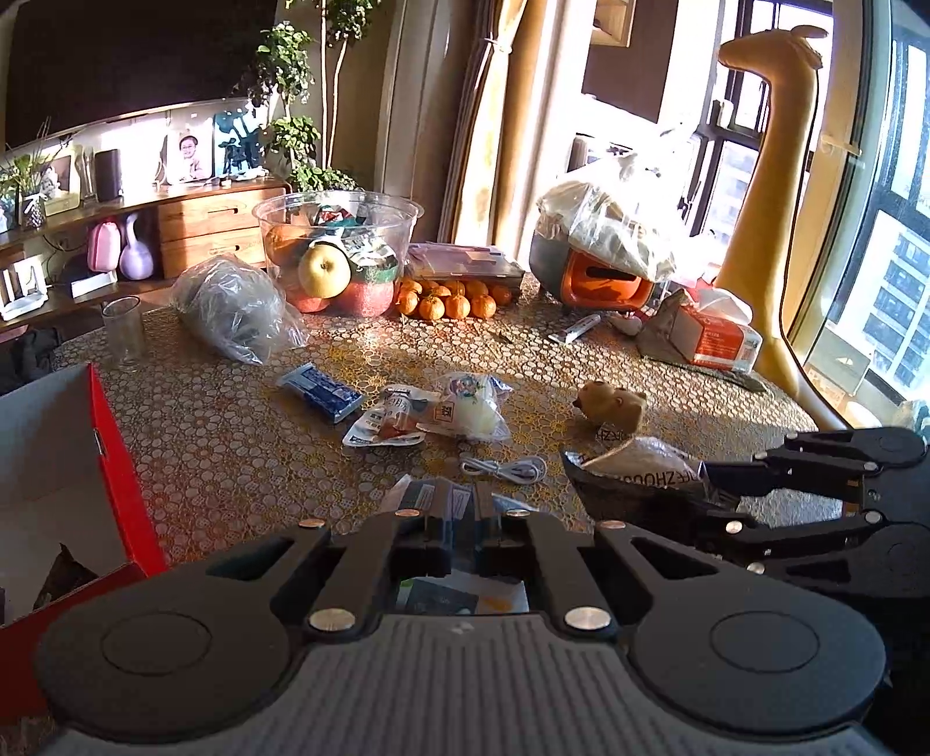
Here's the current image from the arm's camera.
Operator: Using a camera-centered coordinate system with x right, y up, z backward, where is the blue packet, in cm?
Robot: -12.1, -1.3, -41.6
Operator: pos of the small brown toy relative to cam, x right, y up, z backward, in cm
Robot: 14.6, -1.6, -43.4
